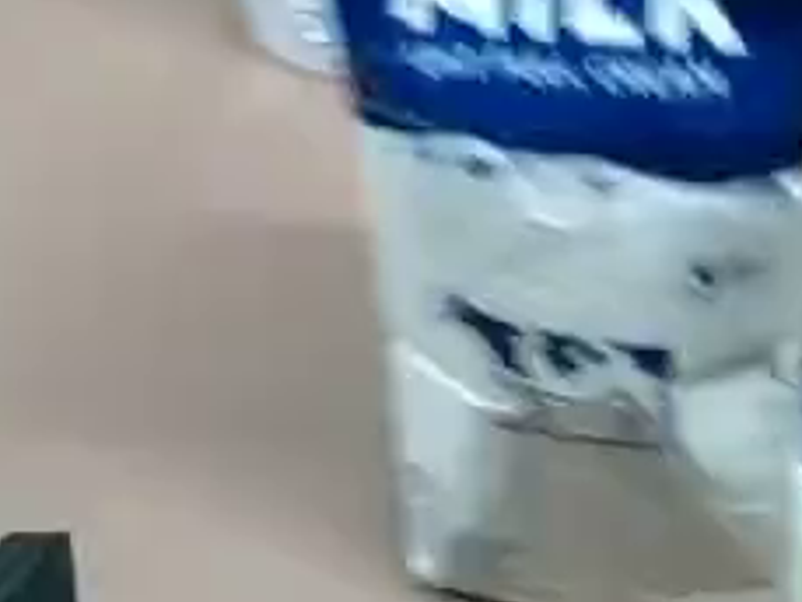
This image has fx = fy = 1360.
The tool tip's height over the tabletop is 9.3 centimetres.
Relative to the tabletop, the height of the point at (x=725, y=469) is 4.6 centimetres.
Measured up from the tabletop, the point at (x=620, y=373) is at 6.6 centimetres.
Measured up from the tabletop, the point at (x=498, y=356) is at 6.6 centimetres.
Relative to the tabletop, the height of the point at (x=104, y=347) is 0.0 centimetres.
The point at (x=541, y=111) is 11.4 centimetres above the tabletop.
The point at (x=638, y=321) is 7.8 centimetres above the tabletop.
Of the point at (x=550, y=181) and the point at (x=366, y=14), the point at (x=366, y=14) is higher.
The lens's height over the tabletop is 22.5 centimetres.
